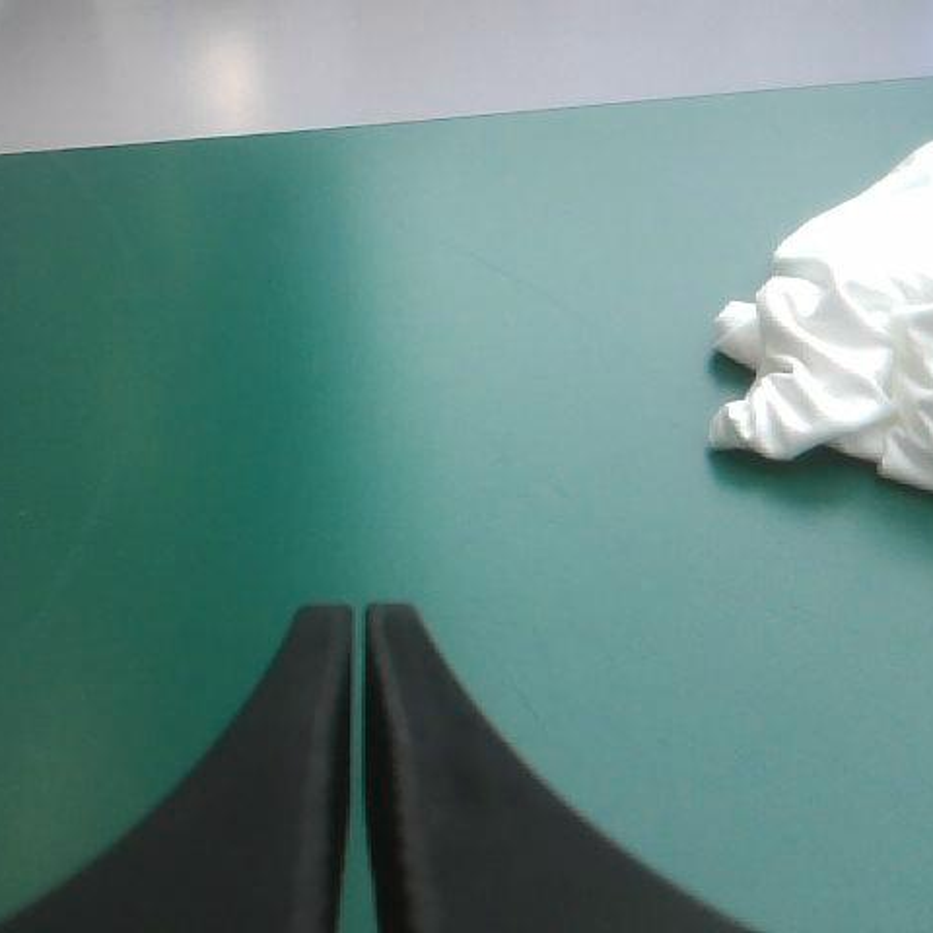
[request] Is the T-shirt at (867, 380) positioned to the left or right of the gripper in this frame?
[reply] Easy: right.
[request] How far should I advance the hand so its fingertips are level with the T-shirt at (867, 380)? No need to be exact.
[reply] The T-shirt at (867, 380) is 0.26 m ahead.
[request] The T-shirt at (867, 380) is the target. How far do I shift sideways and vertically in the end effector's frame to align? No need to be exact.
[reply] Move the gripper 0.20 m right and 0.05 m down.
